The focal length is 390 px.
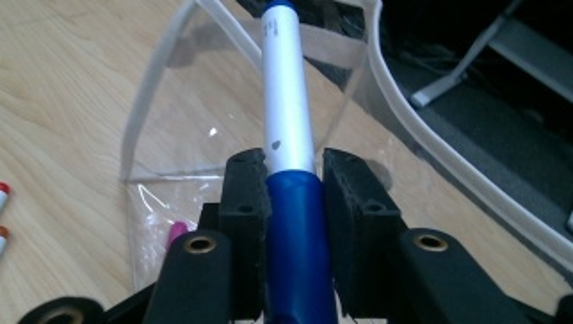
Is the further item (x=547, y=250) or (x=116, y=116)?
(x=116, y=116)

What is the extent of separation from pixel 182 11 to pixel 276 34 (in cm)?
8.4

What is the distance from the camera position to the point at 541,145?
1.836 meters

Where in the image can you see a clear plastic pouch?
(178, 54)

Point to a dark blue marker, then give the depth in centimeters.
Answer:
(287, 127), 11.3 centimeters

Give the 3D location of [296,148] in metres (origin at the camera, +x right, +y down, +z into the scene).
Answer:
(0.002, -0.004, 0.107)

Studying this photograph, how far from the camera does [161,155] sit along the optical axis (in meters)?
0.374

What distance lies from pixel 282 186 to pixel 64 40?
0.447 meters

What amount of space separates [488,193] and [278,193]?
124 millimetres

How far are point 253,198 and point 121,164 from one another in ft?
0.908

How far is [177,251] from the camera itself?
67 millimetres

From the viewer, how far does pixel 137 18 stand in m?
0.497

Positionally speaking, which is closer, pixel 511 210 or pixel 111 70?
pixel 511 210

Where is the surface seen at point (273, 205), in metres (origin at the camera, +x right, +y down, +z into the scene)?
(-0.003, 0.011, 0.096)

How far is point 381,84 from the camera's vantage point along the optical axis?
8.80 inches

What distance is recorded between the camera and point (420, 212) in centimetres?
45.0

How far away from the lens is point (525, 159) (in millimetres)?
1721

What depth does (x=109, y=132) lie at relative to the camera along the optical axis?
37.6 cm

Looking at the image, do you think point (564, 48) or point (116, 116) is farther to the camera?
point (564, 48)
